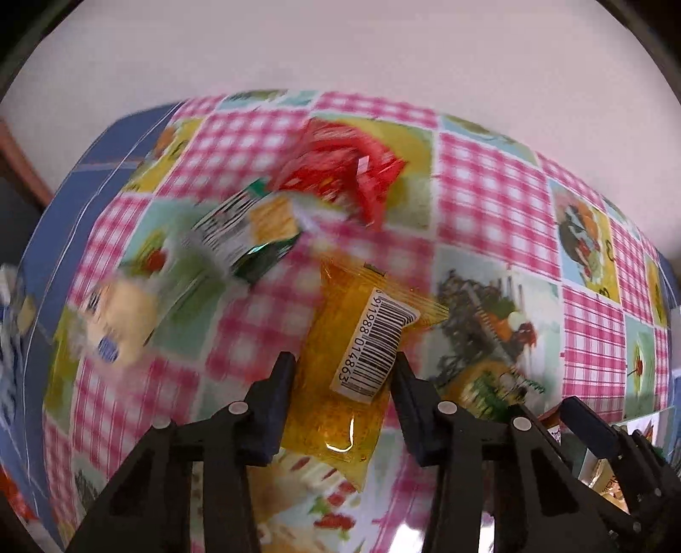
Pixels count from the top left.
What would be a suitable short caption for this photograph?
Gripper holding a packet over a table
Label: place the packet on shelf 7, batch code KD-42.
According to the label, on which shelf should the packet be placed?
Shelf 7
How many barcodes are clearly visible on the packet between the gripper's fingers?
One
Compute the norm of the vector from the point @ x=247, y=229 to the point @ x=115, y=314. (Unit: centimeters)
9.2 centimetres.
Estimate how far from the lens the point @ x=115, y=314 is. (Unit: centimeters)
10.0 centimetres.
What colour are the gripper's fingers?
Black
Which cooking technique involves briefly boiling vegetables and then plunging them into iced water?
Blanching
